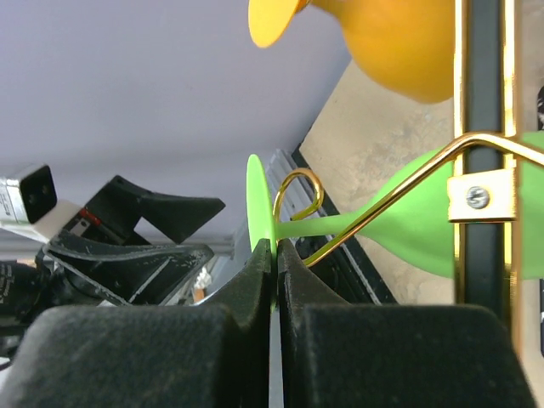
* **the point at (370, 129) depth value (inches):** 20
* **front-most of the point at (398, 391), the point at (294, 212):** point at (398, 391)
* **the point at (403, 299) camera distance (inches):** 17
